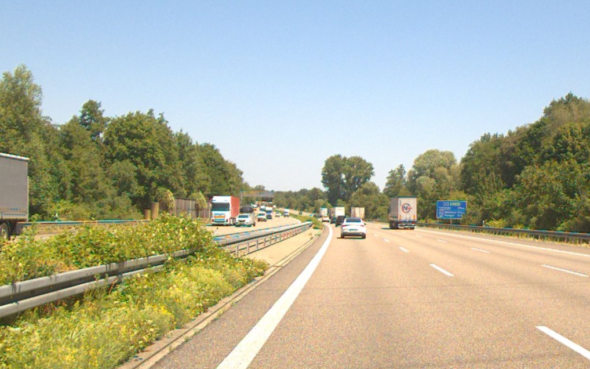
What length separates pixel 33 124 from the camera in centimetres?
7333

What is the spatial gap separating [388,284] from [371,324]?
7.97 meters

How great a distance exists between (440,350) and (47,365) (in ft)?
15.3

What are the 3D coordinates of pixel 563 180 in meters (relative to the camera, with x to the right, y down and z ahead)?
(21.33, -0.31, 72.92)

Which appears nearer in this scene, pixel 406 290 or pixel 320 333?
pixel 320 333

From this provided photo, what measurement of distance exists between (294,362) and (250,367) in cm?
56

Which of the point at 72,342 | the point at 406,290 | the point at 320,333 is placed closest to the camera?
the point at 72,342

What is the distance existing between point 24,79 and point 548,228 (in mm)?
41799

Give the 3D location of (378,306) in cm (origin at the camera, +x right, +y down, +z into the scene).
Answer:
(145, 199, 1605)

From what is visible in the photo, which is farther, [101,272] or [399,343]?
[101,272]

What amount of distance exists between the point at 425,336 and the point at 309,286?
864 centimetres

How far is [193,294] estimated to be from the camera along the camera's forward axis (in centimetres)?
1438

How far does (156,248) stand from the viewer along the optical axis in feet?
60.2

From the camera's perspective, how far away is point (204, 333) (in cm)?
1221

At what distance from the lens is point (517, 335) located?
11.9 metres

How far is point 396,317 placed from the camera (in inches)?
564

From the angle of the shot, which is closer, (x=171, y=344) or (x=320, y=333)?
(x=171, y=344)

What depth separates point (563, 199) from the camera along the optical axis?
239 ft

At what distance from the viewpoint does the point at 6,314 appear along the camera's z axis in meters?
9.79

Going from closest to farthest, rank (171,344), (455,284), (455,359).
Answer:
(455,359) < (171,344) < (455,284)

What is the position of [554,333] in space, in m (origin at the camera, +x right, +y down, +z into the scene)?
(3.45, 1.89, 12.18)

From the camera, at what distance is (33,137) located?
7251cm

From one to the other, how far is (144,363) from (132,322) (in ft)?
1.84
